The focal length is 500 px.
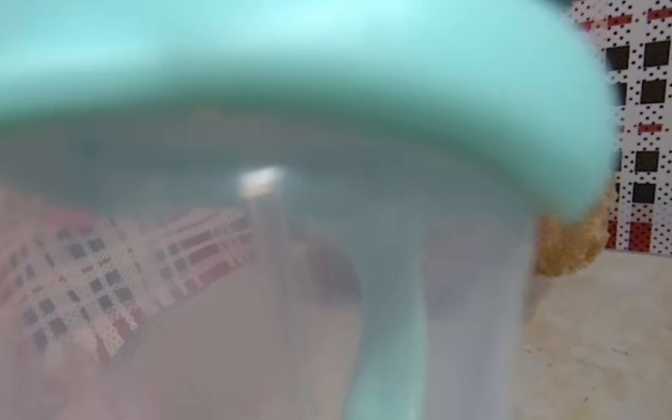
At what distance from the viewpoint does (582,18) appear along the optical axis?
604 mm

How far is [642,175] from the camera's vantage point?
2.060ft

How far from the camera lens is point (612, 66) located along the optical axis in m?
0.606

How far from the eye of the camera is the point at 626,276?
547 mm

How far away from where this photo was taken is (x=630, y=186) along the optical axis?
0.639m

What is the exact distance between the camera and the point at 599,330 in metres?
0.481

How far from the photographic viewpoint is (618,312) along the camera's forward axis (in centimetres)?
50.0

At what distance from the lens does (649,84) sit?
0.595 m

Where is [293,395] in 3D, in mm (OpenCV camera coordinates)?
(-7, 27, 77)

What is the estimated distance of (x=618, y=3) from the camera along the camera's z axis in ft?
1.915

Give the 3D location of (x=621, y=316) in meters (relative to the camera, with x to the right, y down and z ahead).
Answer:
(0.236, 0.090, 0.494)
